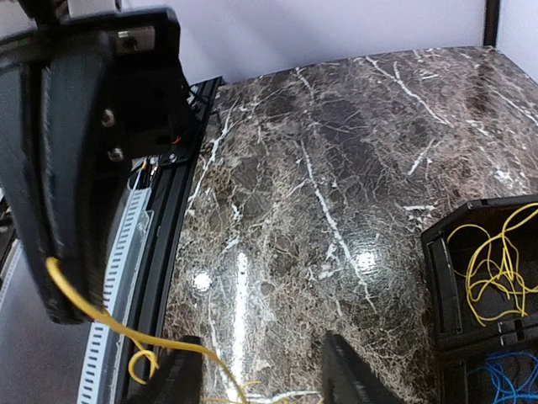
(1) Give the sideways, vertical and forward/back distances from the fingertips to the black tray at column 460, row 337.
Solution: Go 0.158 m to the right, 0.084 m down and 0.050 m forward.
